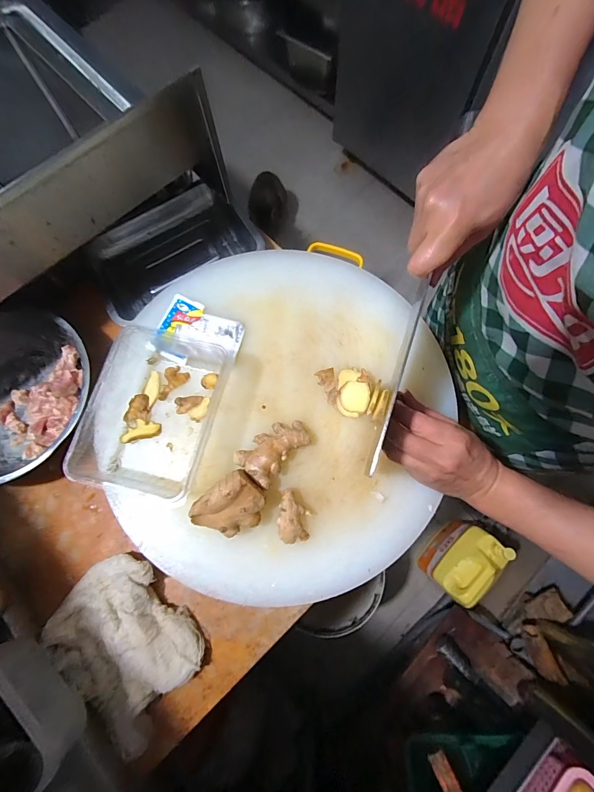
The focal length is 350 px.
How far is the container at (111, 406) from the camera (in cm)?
37.8
